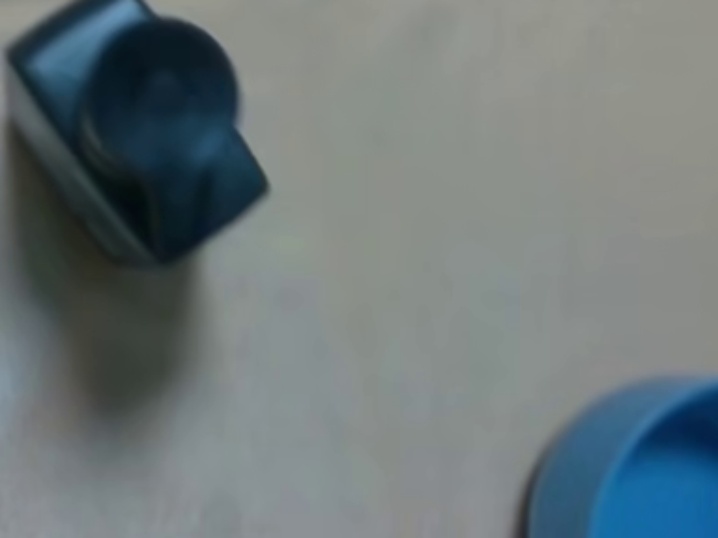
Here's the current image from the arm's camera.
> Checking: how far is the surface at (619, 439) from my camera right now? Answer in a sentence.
Looking through the camera, the surface at (619, 439) is about 35.9 centimetres away.
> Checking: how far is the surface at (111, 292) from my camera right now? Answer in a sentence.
Looking through the camera, the surface at (111, 292) is about 35.9 centimetres away.
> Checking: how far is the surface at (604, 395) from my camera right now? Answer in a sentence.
Looking through the camera, the surface at (604, 395) is about 41.0 centimetres away.
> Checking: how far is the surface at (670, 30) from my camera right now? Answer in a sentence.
Looking through the camera, the surface at (670, 30) is about 42.0 centimetres away.
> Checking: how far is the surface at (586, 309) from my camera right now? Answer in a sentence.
Looking through the camera, the surface at (586, 309) is about 41.0 centimetres away.
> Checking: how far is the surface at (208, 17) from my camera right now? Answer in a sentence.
Looking through the camera, the surface at (208, 17) is about 36.9 centimetres away.
